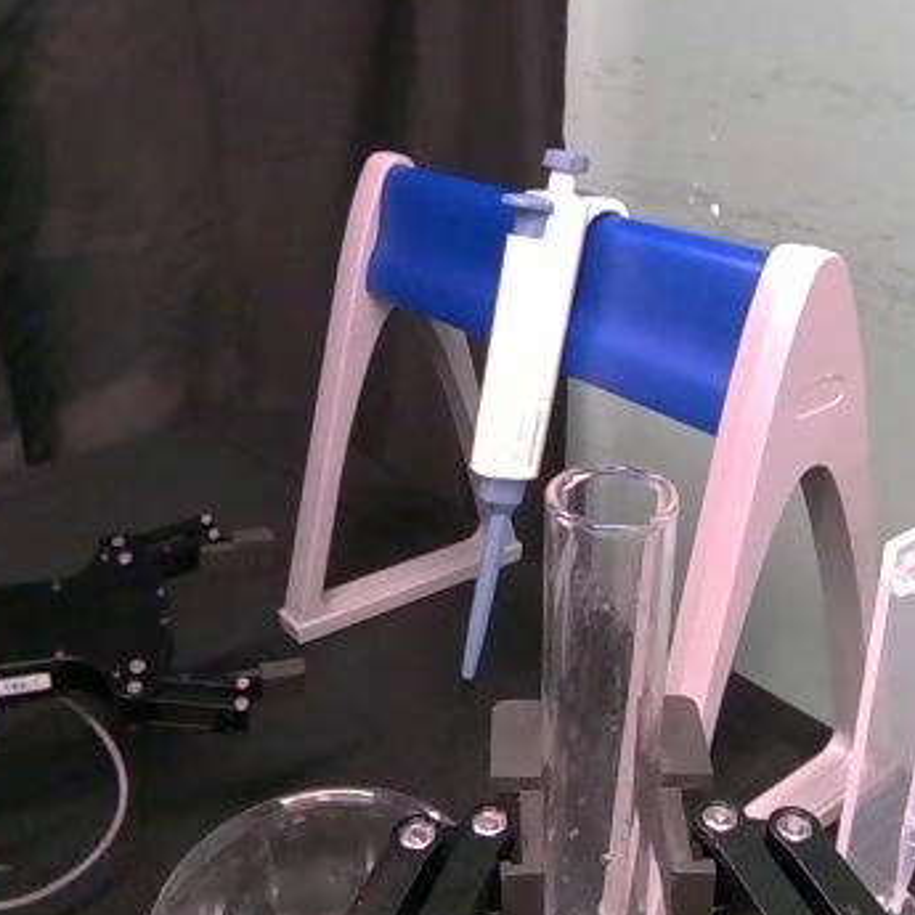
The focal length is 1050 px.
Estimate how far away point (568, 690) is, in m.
0.134
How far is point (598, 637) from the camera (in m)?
0.130
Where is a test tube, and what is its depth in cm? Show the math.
Position in the image: (632, 627)
Edge pixels: (541, 703), (661, 708)
Size in pixels = sqrt((661 - 541)**2 + (708 - 703)**2) = 120 px
Physical size ~ 1.5 cm
Depth = focal length * physical size / size in pixels = 1050 * 1.5 / 120 = 13.1 cm
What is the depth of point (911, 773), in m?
0.381
